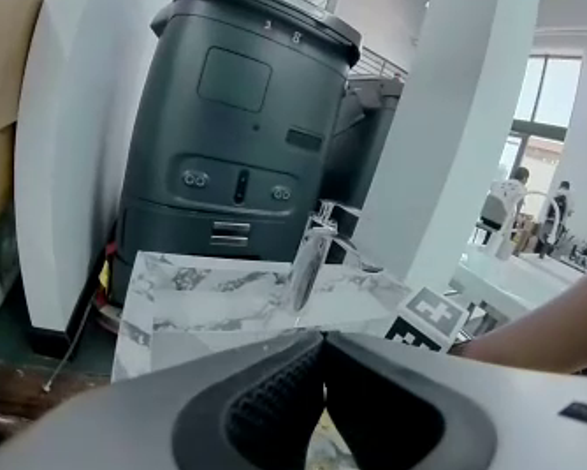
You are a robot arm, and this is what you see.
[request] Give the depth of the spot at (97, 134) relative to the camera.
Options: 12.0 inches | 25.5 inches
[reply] 25.5 inches
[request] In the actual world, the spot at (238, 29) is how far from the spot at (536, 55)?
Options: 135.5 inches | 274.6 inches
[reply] 274.6 inches
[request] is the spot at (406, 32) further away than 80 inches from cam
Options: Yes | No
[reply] Yes
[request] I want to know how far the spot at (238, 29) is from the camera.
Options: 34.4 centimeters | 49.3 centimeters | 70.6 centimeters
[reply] 49.3 centimeters
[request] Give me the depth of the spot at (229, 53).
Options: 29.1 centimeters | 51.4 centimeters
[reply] 51.4 centimeters
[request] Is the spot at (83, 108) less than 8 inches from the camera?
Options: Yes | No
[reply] No
